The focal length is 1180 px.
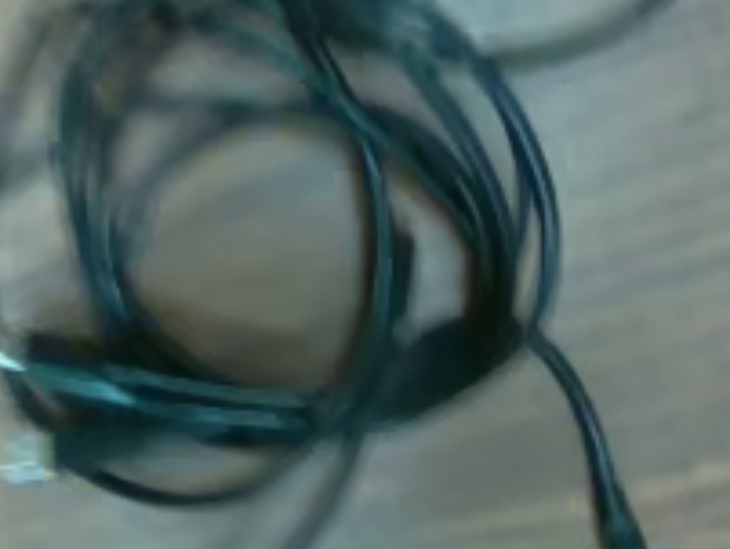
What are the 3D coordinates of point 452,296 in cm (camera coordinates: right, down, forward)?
(2.2, 0.6, 31.9)

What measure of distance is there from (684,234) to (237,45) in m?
0.128

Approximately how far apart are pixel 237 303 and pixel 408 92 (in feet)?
0.236

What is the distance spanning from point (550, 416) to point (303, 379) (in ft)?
0.217

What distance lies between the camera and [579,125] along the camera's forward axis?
12.57 inches

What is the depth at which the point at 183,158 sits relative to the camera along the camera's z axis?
0.313m

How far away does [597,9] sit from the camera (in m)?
0.318

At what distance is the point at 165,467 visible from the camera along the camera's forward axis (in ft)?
1.037

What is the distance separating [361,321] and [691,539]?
0.105 metres

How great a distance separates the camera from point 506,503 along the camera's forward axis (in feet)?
1.059

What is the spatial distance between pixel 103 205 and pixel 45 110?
0.030m

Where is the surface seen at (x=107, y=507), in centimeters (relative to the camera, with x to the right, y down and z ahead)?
(-7.1, 6.3, 31.6)

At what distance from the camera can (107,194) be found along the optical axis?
1.023ft

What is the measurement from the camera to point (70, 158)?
311 mm

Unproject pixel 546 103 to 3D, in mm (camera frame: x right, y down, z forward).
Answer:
(46, -45, 318)

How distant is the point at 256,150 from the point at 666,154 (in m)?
0.107

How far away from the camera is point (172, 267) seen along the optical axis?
314 mm

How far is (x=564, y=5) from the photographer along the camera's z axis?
0.318 metres
